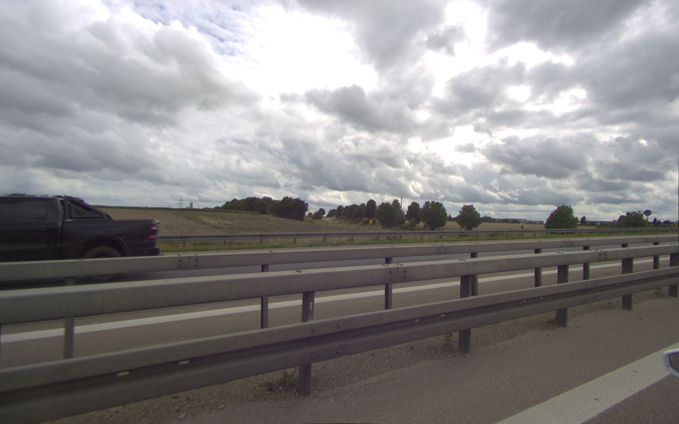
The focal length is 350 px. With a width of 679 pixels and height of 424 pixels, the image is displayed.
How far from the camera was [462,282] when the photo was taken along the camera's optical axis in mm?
7682

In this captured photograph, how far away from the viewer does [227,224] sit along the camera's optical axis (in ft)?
31.7

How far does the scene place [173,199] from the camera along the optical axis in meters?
9.15

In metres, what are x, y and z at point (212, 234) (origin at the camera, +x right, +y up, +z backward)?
(-3.57, -0.53, -9.55)

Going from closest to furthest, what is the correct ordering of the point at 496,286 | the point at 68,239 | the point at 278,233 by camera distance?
the point at 496,286, the point at 68,239, the point at 278,233

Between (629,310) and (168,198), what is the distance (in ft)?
33.2

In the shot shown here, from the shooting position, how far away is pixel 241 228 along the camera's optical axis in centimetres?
981

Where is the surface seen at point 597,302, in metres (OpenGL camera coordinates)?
(4.42, -1.45, -6.01)

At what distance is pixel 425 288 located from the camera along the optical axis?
7.09 m

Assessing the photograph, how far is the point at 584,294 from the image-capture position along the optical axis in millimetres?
4609

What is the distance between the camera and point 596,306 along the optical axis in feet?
19.0

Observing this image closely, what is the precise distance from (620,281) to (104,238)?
10.2 meters

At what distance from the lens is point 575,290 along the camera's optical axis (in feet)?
15.0

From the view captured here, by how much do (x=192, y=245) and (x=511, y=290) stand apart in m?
7.62

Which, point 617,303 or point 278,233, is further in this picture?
point 278,233

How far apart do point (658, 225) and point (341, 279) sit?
60.1m

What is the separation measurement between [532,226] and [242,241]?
29968 millimetres

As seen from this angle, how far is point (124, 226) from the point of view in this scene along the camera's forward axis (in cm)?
841

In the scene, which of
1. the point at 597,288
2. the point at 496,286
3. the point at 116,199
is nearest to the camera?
the point at 597,288

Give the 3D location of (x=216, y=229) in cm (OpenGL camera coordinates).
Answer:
(-342, -40, -951)

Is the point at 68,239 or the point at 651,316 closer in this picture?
the point at 651,316

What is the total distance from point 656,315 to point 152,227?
1012 centimetres

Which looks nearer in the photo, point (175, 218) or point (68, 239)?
point (68, 239)
